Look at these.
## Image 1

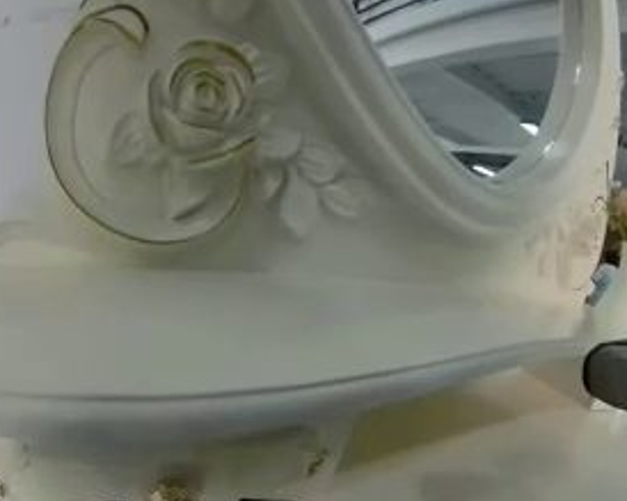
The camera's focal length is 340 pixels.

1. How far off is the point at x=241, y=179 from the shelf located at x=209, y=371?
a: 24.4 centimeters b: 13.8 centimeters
b: 13.8 centimeters
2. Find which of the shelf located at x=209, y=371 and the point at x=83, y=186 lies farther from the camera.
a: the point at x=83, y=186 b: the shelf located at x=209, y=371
a: the point at x=83, y=186
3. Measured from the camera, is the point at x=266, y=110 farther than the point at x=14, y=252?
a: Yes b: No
a: Yes
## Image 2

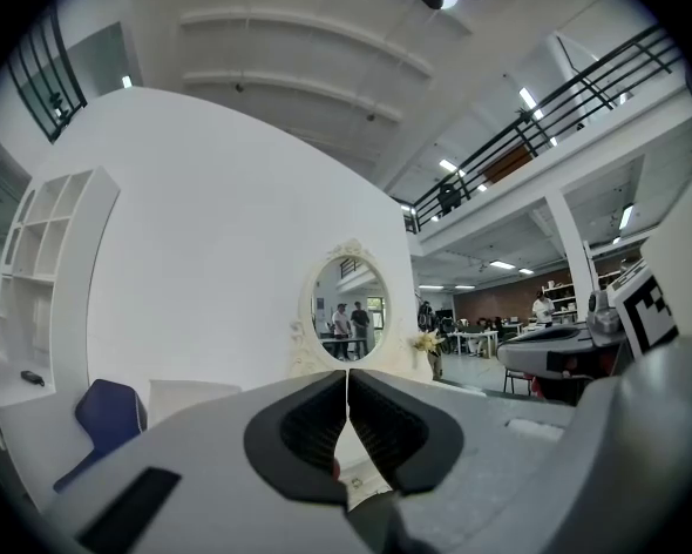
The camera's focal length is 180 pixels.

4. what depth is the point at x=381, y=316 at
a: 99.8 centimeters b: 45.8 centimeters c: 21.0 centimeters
a: 99.8 centimeters
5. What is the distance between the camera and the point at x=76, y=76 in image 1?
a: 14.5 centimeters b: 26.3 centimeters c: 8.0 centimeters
a: 14.5 centimeters
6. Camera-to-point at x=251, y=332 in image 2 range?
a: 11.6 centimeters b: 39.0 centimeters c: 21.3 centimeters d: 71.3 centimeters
d: 71.3 centimeters
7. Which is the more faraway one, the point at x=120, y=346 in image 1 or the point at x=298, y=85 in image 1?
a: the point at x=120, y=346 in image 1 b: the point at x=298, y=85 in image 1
b: the point at x=298, y=85 in image 1
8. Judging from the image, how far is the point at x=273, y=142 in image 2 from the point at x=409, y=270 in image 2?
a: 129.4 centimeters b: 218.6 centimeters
a: 129.4 centimeters
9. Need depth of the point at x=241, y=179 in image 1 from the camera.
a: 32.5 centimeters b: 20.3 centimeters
b: 20.3 centimeters
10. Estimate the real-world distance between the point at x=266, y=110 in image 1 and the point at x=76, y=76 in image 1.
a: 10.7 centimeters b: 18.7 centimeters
a: 10.7 centimeters
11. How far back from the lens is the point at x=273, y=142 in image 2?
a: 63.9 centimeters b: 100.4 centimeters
b: 100.4 centimeters
